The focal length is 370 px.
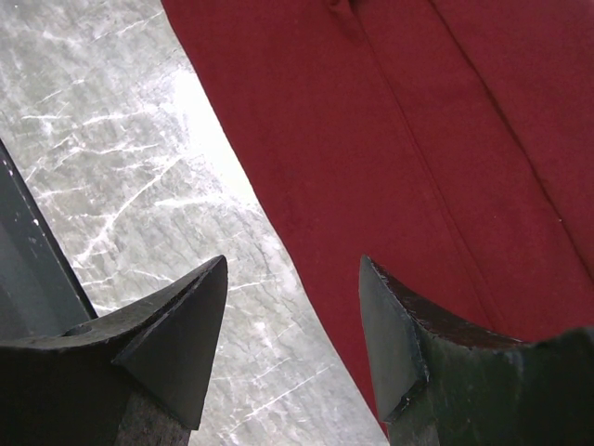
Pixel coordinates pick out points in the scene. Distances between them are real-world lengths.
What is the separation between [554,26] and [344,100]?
0.466 ft

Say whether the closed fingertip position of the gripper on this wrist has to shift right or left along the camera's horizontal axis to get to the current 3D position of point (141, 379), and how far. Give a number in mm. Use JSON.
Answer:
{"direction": "left", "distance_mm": 27}

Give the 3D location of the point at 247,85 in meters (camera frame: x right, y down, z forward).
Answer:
(-0.044, -0.104, 0.280)

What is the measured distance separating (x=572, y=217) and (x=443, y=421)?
240 mm

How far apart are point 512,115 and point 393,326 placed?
217mm

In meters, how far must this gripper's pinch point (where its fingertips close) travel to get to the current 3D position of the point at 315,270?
0.128

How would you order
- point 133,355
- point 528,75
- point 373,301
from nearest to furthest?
point 133,355 → point 373,301 → point 528,75

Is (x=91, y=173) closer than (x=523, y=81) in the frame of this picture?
No

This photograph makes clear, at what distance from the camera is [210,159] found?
29.5cm

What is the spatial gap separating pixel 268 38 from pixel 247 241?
15.6cm

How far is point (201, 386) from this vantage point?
0.375 feet

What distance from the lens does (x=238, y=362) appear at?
0.301m

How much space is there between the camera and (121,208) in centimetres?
31.4

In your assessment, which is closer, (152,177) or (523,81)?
(523,81)

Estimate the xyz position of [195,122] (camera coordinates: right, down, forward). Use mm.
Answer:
(-89, -80, 296)

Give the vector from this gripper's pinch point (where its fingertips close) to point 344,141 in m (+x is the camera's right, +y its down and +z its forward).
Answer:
(0.035, -0.077, 0.119)

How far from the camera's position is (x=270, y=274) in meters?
0.291

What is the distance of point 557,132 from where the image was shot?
239 mm

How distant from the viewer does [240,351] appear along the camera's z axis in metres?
0.300

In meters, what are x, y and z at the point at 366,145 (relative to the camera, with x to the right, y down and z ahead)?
(0.045, -0.055, 0.265)

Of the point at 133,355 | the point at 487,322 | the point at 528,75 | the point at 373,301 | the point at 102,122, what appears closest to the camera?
the point at 133,355

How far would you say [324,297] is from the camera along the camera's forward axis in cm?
27.6

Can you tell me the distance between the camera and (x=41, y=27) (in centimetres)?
31.9

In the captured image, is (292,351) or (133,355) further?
(292,351)

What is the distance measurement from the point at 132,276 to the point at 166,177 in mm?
91

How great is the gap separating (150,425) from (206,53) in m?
0.274

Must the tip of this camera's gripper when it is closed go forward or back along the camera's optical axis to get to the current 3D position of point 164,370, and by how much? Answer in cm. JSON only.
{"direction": "back", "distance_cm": 6.4}
